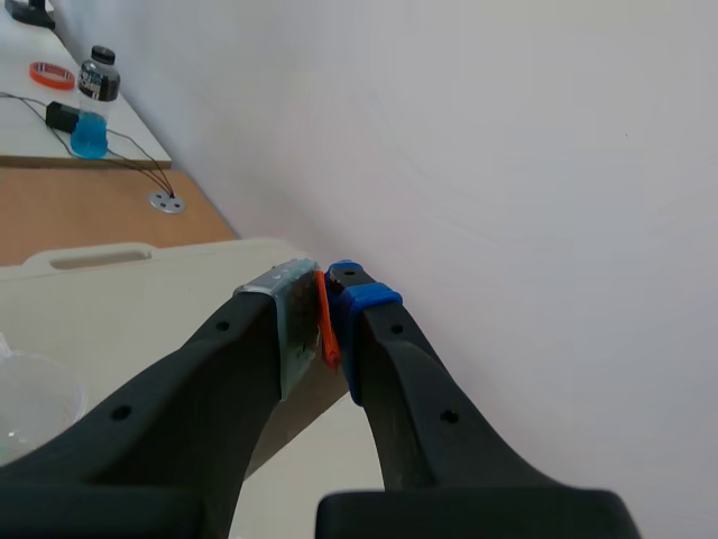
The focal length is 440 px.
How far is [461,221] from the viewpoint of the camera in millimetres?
659

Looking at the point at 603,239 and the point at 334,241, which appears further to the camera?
the point at 334,241

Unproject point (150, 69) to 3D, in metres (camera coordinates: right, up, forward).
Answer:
(-0.529, 0.486, 1.067)

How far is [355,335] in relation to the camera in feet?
0.339

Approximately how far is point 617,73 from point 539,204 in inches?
6.92

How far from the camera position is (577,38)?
1.726 feet

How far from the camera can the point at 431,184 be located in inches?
26.66

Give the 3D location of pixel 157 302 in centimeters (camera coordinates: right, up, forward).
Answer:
(-22.8, -3.9, 47.8)

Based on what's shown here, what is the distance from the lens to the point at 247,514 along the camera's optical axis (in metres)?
0.368

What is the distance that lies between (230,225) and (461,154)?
1.886 feet

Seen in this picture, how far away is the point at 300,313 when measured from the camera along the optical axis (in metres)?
0.117

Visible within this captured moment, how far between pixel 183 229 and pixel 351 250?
1.278 feet

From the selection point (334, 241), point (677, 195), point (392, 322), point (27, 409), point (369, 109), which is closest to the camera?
point (392, 322)

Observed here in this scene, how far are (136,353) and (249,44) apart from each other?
673 millimetres

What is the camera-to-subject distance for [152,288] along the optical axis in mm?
488

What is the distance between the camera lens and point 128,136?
1026mm

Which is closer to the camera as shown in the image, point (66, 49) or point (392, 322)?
point (392, 322)
